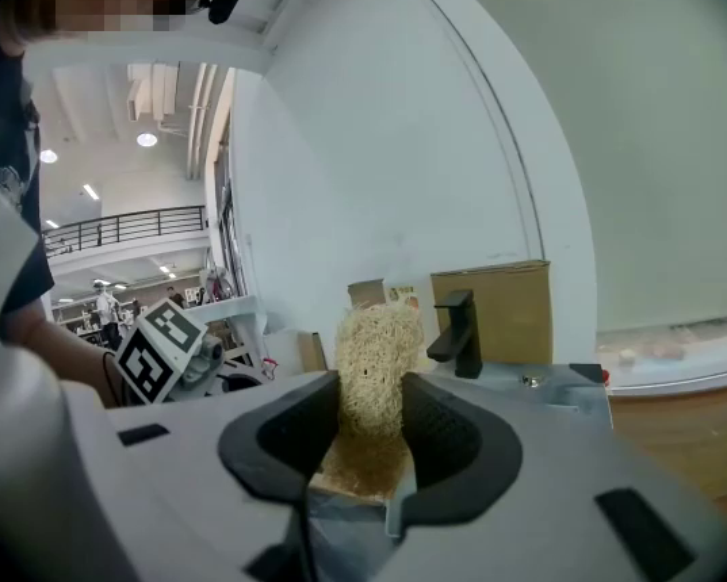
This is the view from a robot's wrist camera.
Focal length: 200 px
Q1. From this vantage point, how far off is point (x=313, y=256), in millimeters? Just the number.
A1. 910

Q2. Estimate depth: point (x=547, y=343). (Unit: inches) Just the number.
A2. 12.5

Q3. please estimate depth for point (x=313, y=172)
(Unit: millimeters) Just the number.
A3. 797

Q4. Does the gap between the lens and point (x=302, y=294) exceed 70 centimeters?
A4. Yes.

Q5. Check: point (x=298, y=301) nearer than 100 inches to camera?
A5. Yes.

